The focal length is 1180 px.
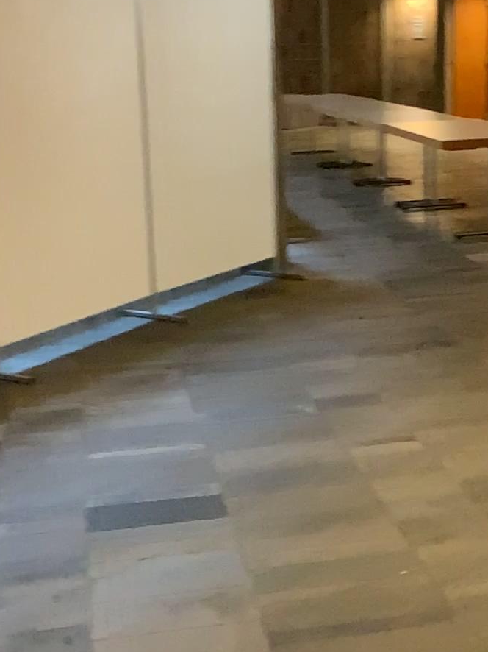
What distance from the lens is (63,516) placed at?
389 centimetres

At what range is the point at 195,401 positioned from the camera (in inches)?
193

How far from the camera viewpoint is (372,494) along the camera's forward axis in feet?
13.0

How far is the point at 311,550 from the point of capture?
3.58 m

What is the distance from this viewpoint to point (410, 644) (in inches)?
120

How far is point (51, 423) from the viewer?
15.7 feet
